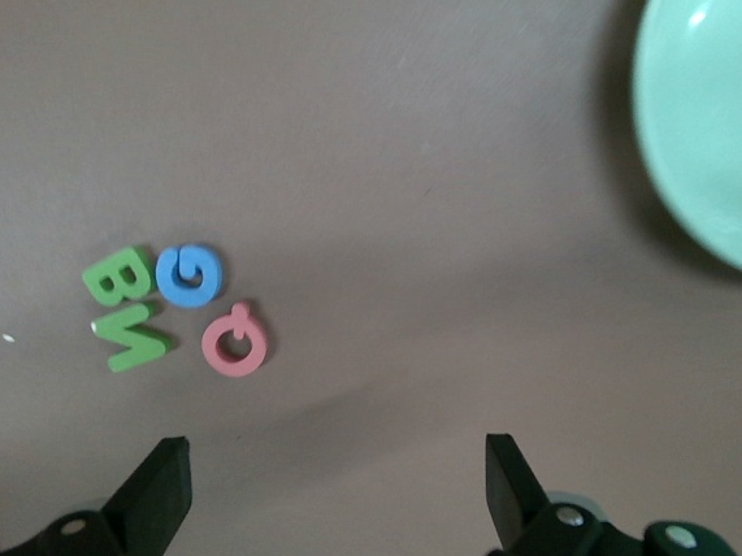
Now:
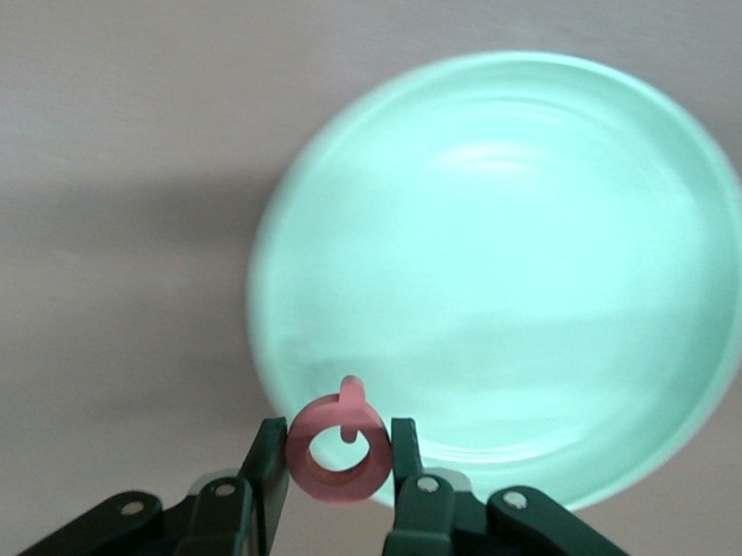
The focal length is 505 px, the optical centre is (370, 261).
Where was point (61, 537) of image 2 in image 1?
on the gripper
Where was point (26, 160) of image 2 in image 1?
[375, 70]
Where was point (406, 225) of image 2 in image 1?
[715, 31]
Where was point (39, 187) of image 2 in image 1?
[389, 91]
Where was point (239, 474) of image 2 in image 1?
on the gripper
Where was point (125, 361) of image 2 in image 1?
[484, 234]
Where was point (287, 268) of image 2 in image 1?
[641, 84]
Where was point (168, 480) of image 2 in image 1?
[538, 341]
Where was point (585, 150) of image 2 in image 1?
out of view
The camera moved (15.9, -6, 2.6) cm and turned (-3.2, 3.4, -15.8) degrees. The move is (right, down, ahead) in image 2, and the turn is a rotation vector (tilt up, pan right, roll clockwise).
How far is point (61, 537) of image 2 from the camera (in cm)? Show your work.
In image 1: it moves with the camera, so can't triangulate
Depth ≈ 9.9 cm
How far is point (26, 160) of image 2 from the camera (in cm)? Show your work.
In image 1: (375, 70)
Lens distortion: small
Without the rotation = (375, 70) rotated by (3.2, -3.4, 15.8) degrees = (402, 42)
Shift in x = 402 − 26 = 376 px
Pixels from centre = 402 − 370 = 32 px
Depth = (focal length × move right − pixels from centre × move ahead) / shift = (505 × 15.9 − 32 × 2.6) / 376 = (8029.5 − 83.2) / 376 = 7946.3 / 376 = 21.1 cm
